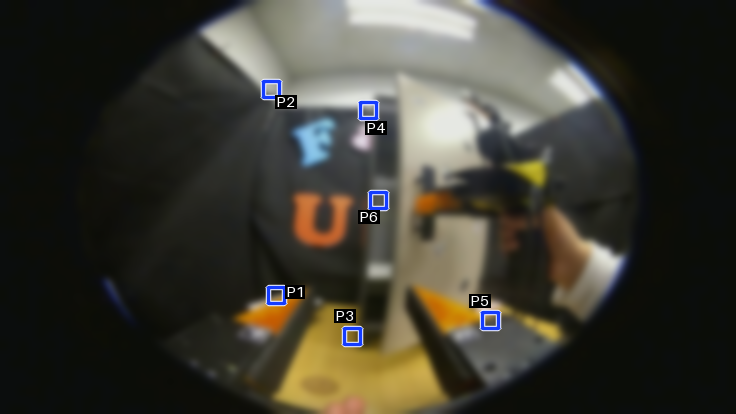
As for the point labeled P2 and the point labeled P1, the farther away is the point labeled P2.
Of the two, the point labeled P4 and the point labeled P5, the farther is the point labeled P4.
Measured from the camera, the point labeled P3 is fifty-one centimetres away.
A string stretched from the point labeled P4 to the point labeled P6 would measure eighty-seven centimetres.
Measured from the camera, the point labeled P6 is seventy-three centimetres away.
